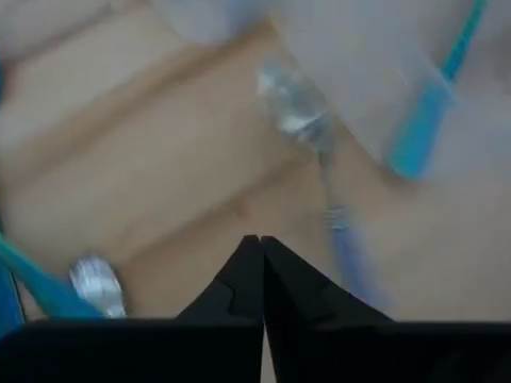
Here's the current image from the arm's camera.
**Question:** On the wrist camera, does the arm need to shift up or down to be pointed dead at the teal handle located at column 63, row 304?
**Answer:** Down.

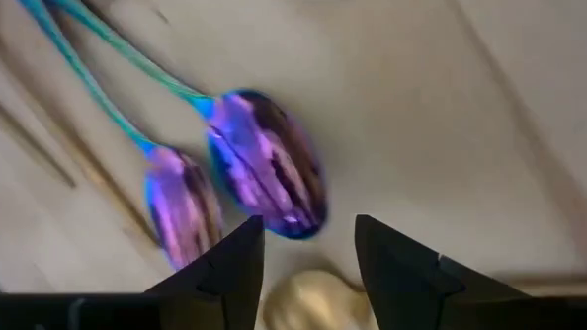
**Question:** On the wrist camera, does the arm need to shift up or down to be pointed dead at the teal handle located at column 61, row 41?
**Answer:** Up.

